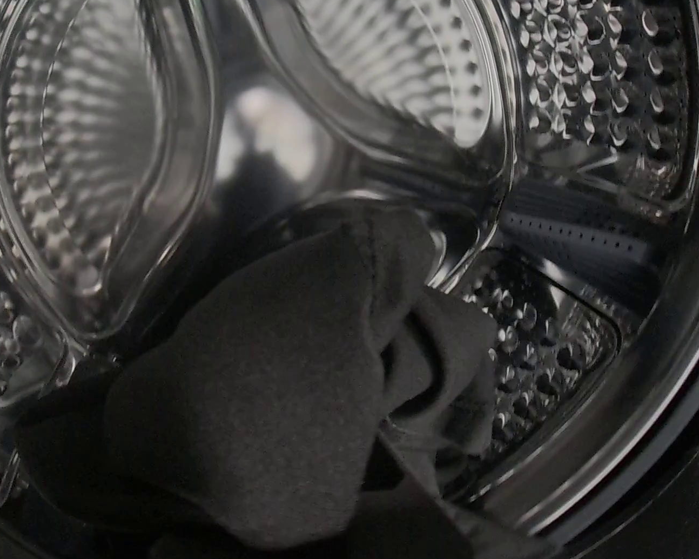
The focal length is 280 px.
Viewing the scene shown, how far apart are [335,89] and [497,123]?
184 mm

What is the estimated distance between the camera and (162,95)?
12.2 cm

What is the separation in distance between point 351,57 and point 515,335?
272 millimetres

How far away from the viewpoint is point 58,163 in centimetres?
11.2

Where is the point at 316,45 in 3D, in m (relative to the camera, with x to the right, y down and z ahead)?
(-0.016, -0.152, 0.144)

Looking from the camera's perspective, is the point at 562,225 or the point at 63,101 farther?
the point at 562,225

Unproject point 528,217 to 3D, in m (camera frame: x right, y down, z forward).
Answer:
(0.154, -0.047, 0.218)

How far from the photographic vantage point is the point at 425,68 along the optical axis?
19.4 centimetres

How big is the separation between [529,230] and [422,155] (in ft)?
0.361

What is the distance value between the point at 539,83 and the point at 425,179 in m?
0.143

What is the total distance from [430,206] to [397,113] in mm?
93

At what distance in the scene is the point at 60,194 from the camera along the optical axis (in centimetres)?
12.6

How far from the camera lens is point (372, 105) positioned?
0.179 m

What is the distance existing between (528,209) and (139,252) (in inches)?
12.49

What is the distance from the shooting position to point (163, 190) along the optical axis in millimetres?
150

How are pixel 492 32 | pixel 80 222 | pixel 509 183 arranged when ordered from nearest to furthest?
1. pixel 80 222
2. pixel 492 32
3. pixel 509 183

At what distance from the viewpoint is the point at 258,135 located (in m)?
0.153

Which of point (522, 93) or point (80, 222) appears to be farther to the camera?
point (522, 93)

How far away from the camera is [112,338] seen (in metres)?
0.191

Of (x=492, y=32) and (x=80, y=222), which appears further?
(x=492, y=32)

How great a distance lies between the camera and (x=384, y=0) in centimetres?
15.1

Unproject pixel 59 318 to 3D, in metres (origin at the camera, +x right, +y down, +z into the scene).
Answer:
(-0.257, 0.047, 0.173)

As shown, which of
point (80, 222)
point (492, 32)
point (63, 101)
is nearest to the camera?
point (63, 101)
